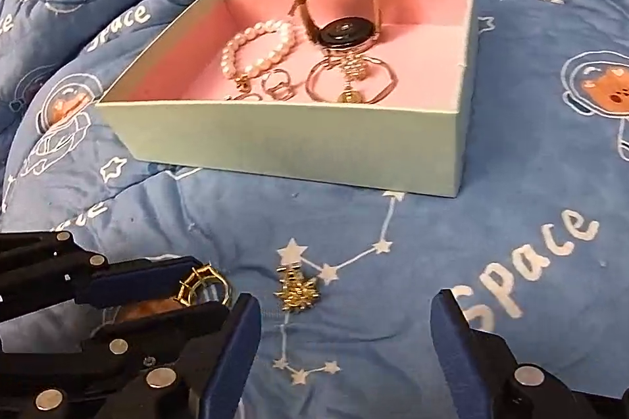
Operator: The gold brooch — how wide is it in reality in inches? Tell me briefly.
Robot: About 0.7 inches, judging by the image.
